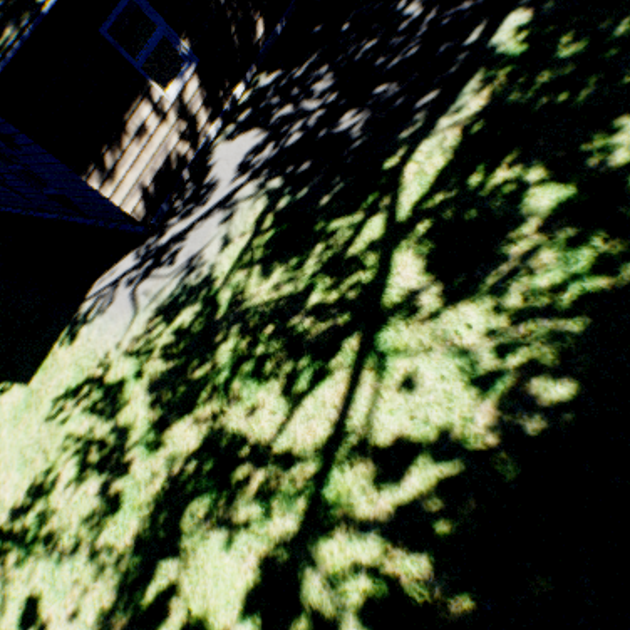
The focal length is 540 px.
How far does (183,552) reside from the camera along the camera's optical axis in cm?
577

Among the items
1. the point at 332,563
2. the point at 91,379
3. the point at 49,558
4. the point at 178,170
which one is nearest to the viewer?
the point at 332,563

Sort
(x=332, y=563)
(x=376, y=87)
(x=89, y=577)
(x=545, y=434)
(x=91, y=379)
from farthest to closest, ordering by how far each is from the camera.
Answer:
(x=91, y=379) > (x=376, y=87) > (x=89, y=577) > (x=332, y=563) > (x=545, y=434)

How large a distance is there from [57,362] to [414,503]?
7.29m

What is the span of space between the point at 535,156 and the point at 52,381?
27.0ft

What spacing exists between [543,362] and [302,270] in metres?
3.26

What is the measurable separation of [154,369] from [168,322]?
2.53 ft

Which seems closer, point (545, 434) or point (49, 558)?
point (545, 434)

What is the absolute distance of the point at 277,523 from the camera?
5.27 meters

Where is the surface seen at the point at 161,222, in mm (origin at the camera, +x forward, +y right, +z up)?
(9799, -2832, 1731)

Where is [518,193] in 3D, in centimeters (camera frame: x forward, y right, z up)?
(549, 209, 125)

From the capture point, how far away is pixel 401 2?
28.5ft

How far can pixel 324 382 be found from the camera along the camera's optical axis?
227 inches

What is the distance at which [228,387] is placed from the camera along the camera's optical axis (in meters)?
6.59

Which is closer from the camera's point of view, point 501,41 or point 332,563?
point 332,563

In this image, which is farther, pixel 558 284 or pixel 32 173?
pixel 32 173

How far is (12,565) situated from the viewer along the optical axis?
7.36 metres

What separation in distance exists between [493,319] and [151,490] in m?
4.43

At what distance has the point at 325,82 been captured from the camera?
8.82 meters

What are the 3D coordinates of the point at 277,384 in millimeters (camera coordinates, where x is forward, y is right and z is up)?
(6150, -430, -784)

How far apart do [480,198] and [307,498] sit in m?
3.57

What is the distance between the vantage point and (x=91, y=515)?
6921mm

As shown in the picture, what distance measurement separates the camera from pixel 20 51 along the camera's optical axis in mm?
7671
